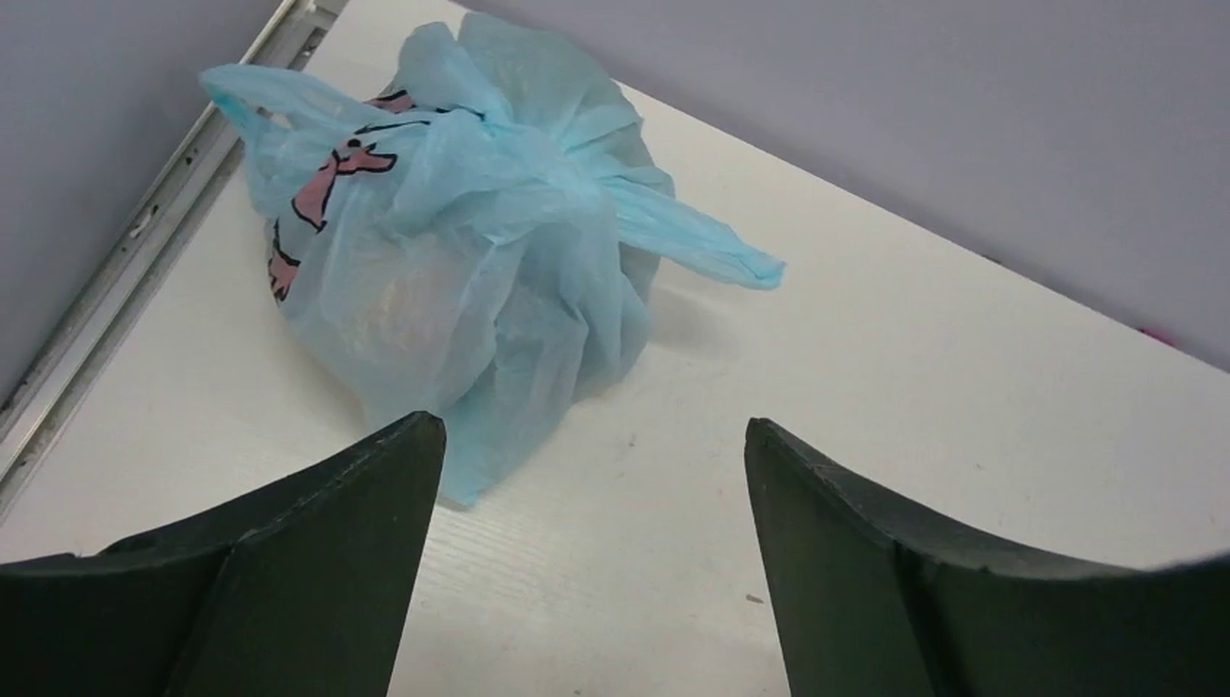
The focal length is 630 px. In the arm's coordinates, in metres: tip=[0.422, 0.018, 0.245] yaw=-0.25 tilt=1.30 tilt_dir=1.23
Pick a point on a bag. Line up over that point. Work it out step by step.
Bag: pixel (466, 247)
Spot straight below the gripper: (466, 537)
Error right in the picture ≈ -0.027 m
Error up in the picture ≈ 0.107 m
Picture right, in the arm's axes = (cos(yaw), sin(yaw)) = (cos(-0.25), sin(-0.25)) = (0.969, -0.247)
Picture up, in the arm's axes = (-sin(yaw), cos(yaw)) = (0.247, 0.969)
Move = error right * picture right + error up * picture up = -0.027 * (0.969, -0.247) + 0.107 * (0.247, 0.969) = (0.000, 0.110) m
New position = tip + move = (0.422, 0.018) + (0.000, 0.110) = (0.422, 0.128) m
Length of the move = sqrt(0.000^2 + 0.110^2) = 0.110 m
Lined up before the move (within 0.02 m)? 0.110 >= 0.02, so no
